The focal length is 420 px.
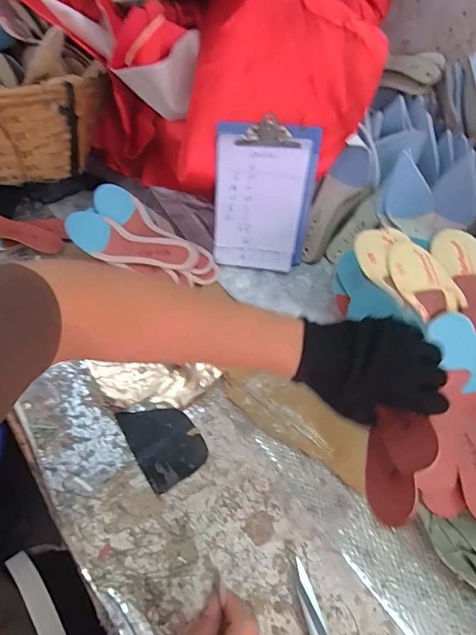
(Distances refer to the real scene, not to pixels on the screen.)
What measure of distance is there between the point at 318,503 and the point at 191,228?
0.532m

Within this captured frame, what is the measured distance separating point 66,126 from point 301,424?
24.00 inches

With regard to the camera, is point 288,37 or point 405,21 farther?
point 405,21

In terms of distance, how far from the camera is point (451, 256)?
1.838 feet

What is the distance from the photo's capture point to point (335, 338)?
0.401 metres

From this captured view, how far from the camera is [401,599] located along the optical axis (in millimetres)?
425

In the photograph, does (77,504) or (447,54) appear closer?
(77,504)

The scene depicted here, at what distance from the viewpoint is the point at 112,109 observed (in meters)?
0.836

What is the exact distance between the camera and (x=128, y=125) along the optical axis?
0.753m

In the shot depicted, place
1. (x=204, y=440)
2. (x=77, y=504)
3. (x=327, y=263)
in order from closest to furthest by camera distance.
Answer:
(x=77, y=504) → (x=204, y=440) → (x=327, y=263)

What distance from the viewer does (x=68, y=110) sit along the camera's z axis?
679mm

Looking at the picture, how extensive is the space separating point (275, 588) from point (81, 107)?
741mm

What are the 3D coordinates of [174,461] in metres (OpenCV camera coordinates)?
(-0.075, 0.168, 0.493)

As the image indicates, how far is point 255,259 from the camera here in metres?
0.708

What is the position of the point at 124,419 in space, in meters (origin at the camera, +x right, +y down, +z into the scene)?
(-0.142, 0.126, 0.522)

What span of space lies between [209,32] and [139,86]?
0.126 metres

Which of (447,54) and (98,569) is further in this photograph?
(447,54)

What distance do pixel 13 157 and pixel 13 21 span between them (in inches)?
12.92

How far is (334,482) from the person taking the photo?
1.619 feet

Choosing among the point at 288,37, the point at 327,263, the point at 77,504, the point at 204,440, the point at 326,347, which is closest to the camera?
the point at 326,347

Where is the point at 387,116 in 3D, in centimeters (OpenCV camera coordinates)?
(23.8, -32.0, 67.7)

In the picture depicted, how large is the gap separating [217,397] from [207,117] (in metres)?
0.397

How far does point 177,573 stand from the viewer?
1.361ft
